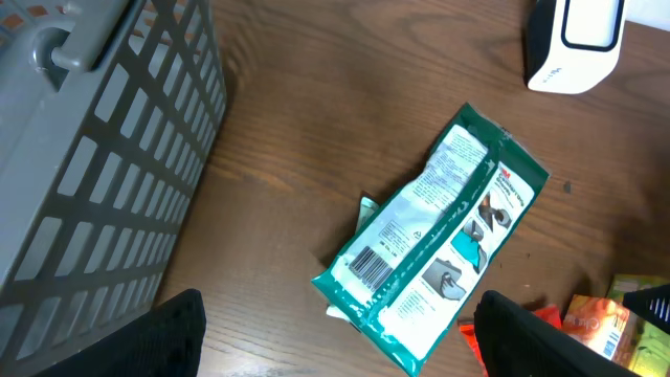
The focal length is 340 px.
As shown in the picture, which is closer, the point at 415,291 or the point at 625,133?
the point at 415,291

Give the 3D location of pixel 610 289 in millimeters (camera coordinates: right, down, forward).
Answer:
(330, 122, 407)

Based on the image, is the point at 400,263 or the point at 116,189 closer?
the point at 116,189

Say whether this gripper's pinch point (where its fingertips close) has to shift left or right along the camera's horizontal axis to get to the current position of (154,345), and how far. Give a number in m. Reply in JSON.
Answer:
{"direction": "left", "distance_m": 0.040}

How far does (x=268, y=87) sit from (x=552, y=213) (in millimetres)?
383

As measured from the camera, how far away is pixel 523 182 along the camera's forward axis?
1.317ft

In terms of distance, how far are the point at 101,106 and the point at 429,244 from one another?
299 mm

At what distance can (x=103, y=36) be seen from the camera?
0.126 meters

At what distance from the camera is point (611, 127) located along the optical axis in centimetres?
45.6

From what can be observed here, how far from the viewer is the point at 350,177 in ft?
1.315

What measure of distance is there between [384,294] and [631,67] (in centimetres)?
48.5

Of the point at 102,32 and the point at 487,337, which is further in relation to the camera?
the point at 102,32

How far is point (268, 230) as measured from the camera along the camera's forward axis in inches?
14.91

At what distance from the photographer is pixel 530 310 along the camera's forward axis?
15.51 inches

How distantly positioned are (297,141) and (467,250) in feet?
0.737

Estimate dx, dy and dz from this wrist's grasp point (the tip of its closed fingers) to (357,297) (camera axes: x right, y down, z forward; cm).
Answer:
(2.0, 7.3, 23.8)

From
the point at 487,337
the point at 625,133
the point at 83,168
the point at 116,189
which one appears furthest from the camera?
the point at 625,133

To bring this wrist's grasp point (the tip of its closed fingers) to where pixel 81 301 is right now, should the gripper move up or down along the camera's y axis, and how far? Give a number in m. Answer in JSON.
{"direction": "down", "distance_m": 0.026}

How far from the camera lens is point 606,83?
46.9 cm

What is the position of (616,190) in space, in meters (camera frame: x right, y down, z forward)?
(0.362, 0.001, 0.438)

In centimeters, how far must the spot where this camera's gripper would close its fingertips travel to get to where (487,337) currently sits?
4.1

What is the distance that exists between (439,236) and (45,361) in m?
0.314

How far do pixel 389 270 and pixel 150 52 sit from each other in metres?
0.270

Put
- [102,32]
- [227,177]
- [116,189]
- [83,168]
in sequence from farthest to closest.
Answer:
1. [227,177]
2. [116,189]
3. [83,168]
4. [102,32]

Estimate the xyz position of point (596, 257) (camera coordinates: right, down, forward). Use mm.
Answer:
(320, 84, 416)

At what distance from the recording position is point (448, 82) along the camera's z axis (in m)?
0.441

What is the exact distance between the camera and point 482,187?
0.379 m
